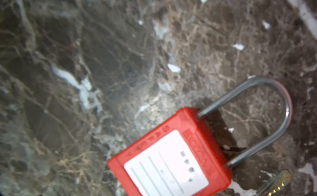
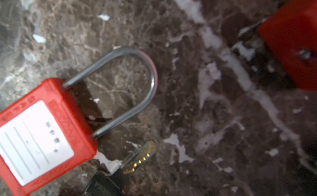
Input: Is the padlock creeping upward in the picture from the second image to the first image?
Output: No.
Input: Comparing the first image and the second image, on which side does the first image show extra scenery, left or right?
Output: Left.
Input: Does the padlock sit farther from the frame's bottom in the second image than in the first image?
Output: Yes.
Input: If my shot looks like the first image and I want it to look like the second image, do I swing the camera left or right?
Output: Right.
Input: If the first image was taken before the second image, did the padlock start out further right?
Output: Yes.
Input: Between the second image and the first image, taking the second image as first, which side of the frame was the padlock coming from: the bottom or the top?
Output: The top.
